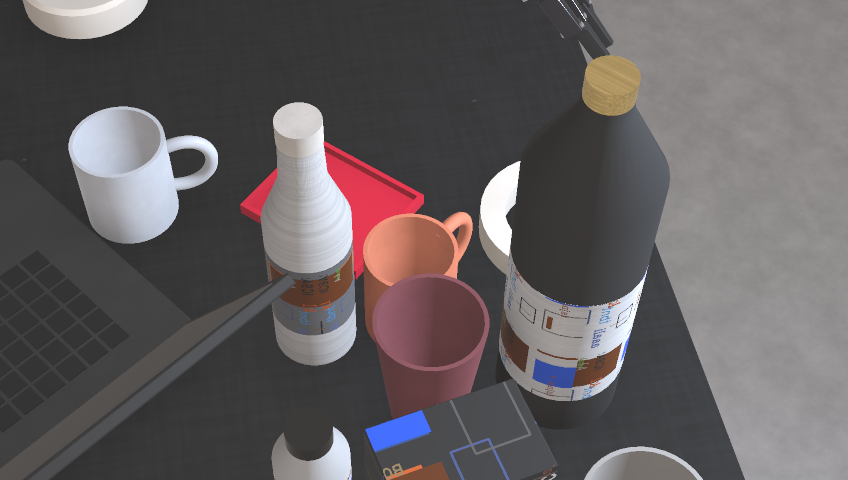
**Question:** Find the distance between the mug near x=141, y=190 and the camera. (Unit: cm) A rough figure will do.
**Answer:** 97 cm

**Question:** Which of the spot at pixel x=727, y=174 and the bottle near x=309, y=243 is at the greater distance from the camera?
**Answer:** the spot at pixel x=727, y=174

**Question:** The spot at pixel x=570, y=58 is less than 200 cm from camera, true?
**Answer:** yes

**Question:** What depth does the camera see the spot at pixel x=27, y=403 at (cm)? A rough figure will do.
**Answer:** 91 cm

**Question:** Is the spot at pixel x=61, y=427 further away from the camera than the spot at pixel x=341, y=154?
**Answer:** no

